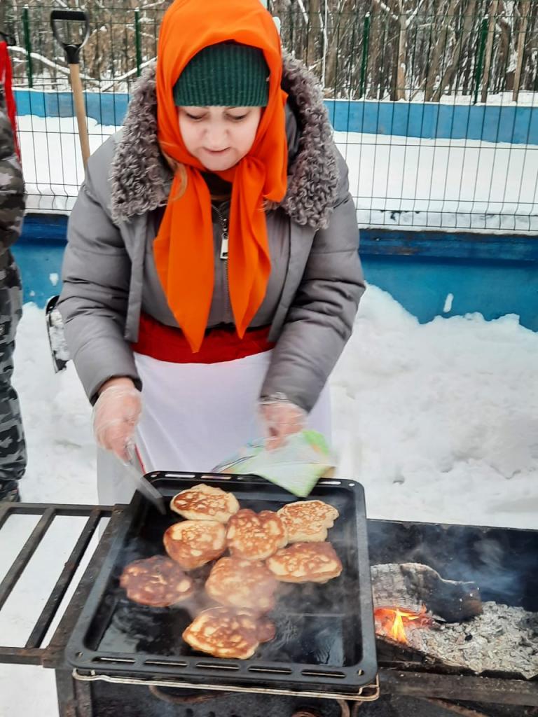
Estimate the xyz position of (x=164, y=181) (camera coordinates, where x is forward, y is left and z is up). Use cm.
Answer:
(181, 28, 47)

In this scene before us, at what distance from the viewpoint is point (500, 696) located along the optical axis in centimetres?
127

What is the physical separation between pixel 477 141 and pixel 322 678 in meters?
5.32

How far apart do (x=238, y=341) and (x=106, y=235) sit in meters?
0.49

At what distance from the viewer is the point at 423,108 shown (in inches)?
197

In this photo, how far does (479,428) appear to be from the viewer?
3.93m

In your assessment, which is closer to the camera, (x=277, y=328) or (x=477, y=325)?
(x=277, y=328)

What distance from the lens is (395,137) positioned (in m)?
5.63

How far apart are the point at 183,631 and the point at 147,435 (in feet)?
2.97

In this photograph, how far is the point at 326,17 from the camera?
5.07 metres

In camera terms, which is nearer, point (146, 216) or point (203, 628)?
point (203, 628)

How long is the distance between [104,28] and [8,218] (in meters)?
4.82

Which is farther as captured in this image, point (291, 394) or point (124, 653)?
point (291, 394)

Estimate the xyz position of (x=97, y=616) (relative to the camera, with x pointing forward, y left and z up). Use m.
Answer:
(1.34, 0.34, -0.51)

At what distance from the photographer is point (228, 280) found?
6.20 feet

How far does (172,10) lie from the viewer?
5.36ft

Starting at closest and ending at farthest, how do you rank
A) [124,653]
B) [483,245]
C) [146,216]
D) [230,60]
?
1. [124,653]
2. [230,60]
3. [146,216]
4. [483,245]

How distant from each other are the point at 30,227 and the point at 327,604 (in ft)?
12.9

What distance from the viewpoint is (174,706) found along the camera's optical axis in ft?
4.58

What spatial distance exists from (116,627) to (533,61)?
5.45 meters

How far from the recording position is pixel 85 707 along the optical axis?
1.34 meters

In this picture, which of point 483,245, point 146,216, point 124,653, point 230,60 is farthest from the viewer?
point 483,245

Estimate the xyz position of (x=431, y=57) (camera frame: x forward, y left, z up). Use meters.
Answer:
(5.32, -1.28, 2.37)
